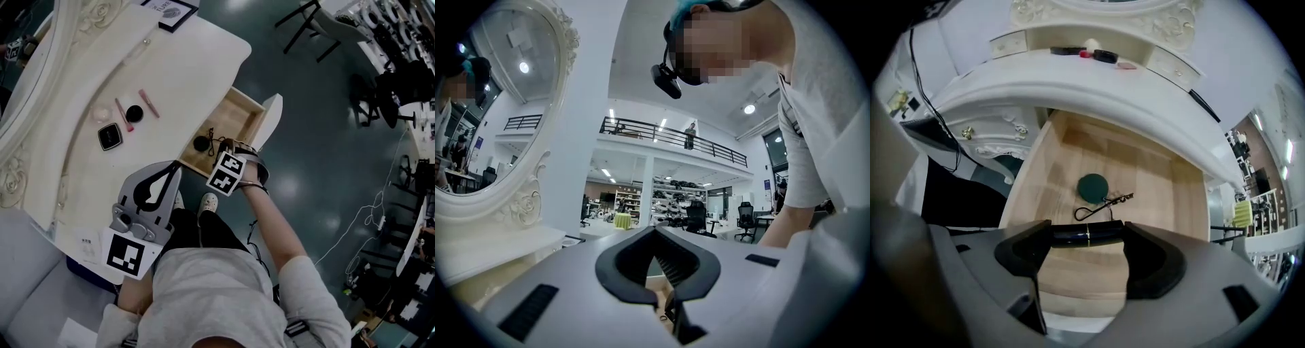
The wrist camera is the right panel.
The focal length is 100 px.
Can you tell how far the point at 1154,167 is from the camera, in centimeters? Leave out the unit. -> 22.5
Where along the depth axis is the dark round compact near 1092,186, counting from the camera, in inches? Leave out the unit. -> 7.4
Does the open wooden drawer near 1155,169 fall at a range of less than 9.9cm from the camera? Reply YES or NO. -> NO.
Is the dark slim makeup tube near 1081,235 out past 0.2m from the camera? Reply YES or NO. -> NO.
